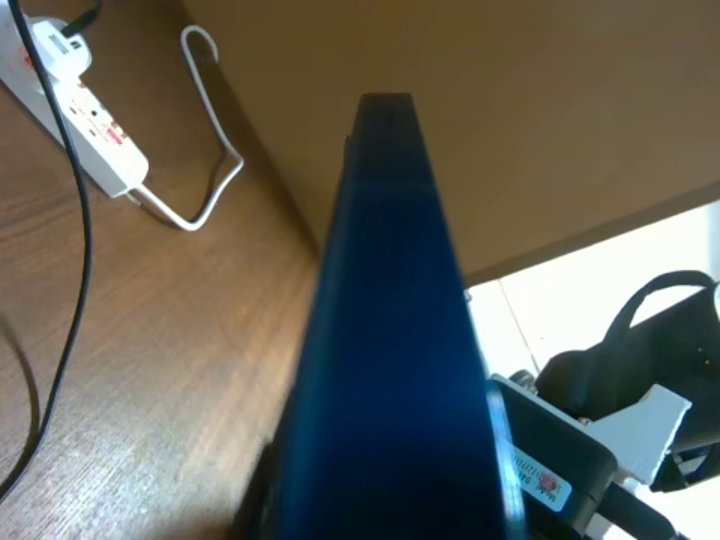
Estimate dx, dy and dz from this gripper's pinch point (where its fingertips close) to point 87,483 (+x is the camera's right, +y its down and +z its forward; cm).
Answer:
(-19.3, 11.4, 25.1)

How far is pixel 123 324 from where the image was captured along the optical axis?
0.433 meters

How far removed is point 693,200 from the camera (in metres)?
0.796

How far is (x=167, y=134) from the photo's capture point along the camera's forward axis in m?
0.617

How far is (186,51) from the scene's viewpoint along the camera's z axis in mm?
757

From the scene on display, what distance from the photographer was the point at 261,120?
88.3 centimetres

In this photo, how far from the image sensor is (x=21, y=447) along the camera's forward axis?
31.8cm

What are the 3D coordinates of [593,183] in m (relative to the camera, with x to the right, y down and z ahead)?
(0.402, -0.148, 0.812)

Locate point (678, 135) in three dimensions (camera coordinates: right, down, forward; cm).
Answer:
(52.3, -22.0, 76.2)

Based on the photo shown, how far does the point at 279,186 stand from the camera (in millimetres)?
885

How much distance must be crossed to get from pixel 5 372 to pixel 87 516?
111 millimetres

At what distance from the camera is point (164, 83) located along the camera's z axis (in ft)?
2.161

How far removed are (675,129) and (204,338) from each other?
780 millimetres

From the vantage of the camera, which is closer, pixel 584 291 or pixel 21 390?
pixel 21 390

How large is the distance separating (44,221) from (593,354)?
411mm

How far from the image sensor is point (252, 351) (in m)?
0.598

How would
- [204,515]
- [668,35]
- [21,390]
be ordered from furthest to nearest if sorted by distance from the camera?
1. [668,35]
2. [21,390]
3. [204,515]

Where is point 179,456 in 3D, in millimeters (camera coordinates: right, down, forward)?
(-156, 162, 430)

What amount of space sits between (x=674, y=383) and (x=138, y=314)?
1.378ft

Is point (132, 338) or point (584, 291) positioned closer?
point (132, 338)

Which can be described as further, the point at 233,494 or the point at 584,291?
the point at 584,291

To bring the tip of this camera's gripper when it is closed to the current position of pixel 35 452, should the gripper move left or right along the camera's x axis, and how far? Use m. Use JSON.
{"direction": "left", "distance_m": 0.213}

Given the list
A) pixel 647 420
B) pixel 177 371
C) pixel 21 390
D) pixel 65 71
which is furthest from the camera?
pixel 177 371

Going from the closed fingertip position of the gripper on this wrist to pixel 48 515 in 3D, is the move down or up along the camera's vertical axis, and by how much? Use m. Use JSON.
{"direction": "down", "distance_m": 0.121}

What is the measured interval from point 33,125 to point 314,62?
0.497 meters

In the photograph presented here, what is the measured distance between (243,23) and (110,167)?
1.579 ft

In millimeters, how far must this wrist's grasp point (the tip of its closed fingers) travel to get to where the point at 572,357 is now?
186
